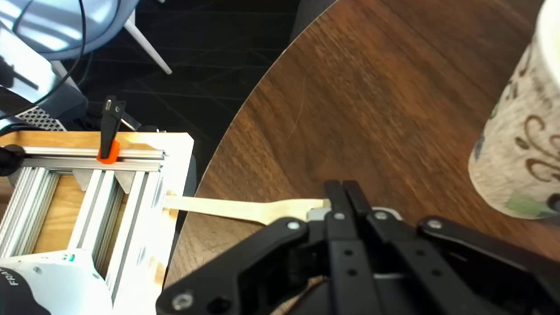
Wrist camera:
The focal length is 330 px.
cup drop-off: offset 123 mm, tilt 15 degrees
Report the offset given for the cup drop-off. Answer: 123 mm
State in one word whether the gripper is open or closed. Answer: Closed
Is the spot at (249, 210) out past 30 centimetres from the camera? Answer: no
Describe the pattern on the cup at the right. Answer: brown swirls
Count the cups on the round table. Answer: There is one cup on the round table.
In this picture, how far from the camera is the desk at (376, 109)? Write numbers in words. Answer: twenty-three centimetres
